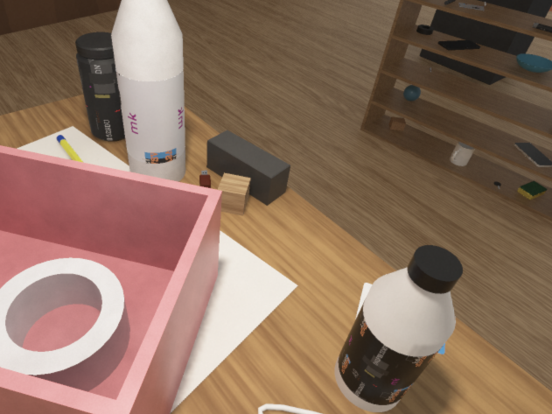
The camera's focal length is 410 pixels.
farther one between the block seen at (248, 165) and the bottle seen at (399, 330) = the block
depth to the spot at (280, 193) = 549 millimeters
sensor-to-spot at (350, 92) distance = 2311 millimeters
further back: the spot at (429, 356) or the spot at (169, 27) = the spot at (169, 27)
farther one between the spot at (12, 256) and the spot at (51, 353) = the spot at (12, 256)
